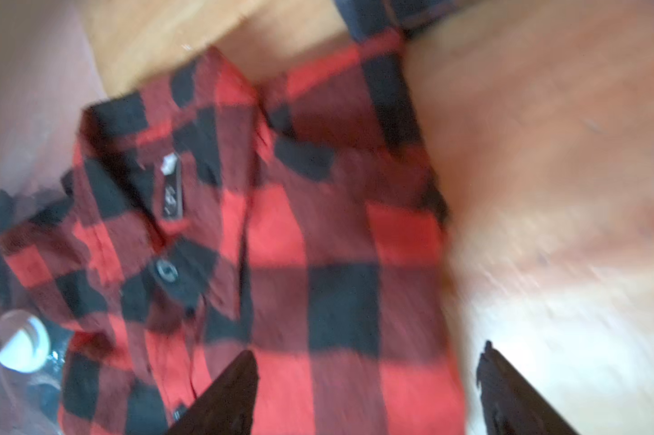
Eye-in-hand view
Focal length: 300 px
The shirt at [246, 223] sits 9.5 centimeters from the gripper's fingertips.
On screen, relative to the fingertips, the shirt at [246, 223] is higher.
